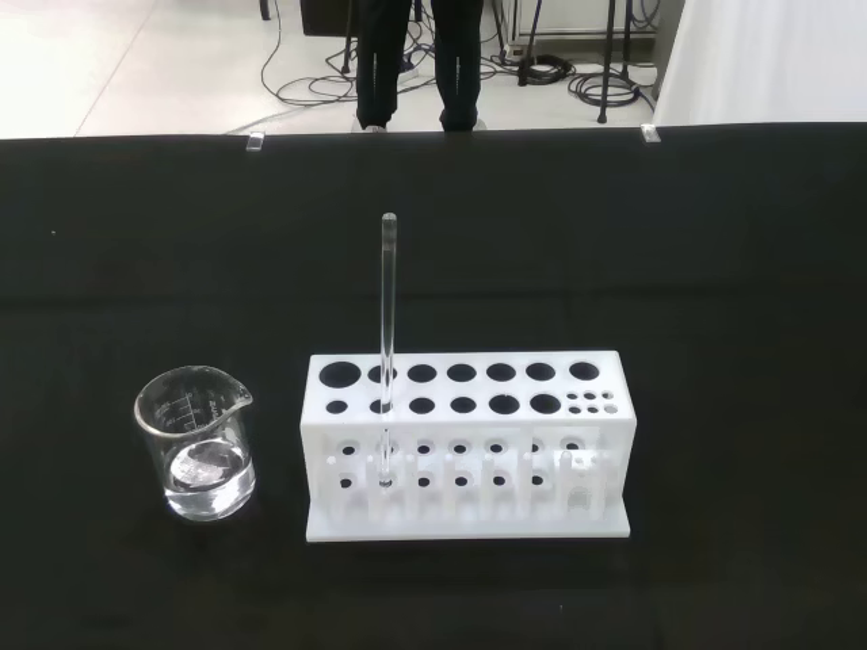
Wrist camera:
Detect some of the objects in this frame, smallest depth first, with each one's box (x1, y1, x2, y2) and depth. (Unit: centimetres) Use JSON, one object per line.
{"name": "glass stirring rod", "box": [379, 213, 397, 488], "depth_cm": 46.3}
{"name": "white test tube rack", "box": [301, 352, 637, 542], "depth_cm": 57.1}
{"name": "glass beaker", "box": [134, 366, 255, 521], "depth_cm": 61.3}

